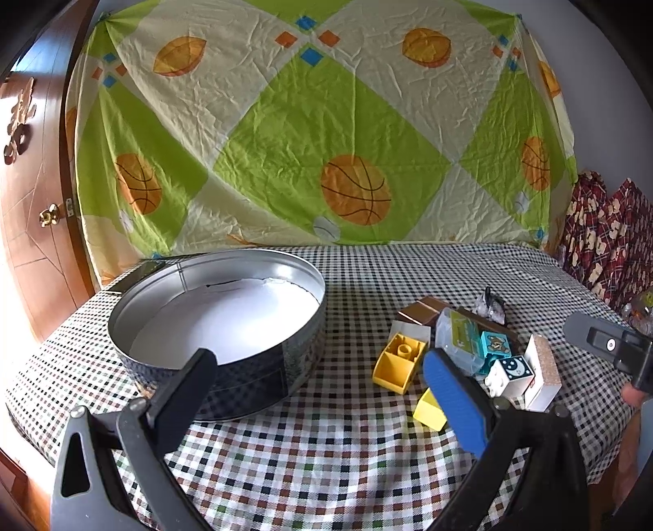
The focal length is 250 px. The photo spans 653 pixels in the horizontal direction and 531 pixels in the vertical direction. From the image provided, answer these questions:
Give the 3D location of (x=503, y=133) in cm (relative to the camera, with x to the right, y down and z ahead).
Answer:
(47.2, -37.5, 42.7)

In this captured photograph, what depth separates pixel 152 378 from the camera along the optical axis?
0.16 m

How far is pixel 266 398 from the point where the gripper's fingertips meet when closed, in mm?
105

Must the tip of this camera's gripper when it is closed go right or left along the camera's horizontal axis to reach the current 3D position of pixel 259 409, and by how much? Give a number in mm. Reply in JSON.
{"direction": "left", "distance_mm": 53}

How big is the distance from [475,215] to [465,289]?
11.01 inches

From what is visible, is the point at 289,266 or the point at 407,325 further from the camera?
the point at 289,266

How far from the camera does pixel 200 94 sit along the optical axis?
0.38m

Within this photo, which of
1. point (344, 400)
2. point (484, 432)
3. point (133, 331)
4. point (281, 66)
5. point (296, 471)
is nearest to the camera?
point (484, 432)

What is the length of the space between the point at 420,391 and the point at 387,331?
0.323 ft

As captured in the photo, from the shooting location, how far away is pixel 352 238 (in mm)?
575

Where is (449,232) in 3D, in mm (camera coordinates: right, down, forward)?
(333, -119, 567)

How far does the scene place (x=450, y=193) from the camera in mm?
512

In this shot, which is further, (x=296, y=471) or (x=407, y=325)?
(x=407, y=325)

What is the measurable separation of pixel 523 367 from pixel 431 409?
11.6 centimetres

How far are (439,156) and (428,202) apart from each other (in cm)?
11.5

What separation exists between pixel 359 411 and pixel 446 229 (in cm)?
52.3

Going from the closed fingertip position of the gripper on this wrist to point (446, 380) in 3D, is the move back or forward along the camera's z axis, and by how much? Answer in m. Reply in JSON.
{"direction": "back", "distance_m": 0.045}

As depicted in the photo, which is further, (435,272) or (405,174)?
(405,174)

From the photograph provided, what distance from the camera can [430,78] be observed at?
1.250 feet

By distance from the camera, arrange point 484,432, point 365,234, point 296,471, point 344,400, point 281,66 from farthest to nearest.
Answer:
point 365,234 > point 281,66 > point 344,400 > point 296,471 > point 484,432

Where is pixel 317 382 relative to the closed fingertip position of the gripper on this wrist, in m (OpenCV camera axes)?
(-0.001, 0.066, 0.101)

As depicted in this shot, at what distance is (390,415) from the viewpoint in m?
0.19

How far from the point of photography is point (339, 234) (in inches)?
22.53

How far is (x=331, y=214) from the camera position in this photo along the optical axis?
53.8 centimetres

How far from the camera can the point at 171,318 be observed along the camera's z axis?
1.041 feet

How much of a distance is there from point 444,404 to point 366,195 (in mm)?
491

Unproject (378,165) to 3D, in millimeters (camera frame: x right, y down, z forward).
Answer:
(125, -242, 480)
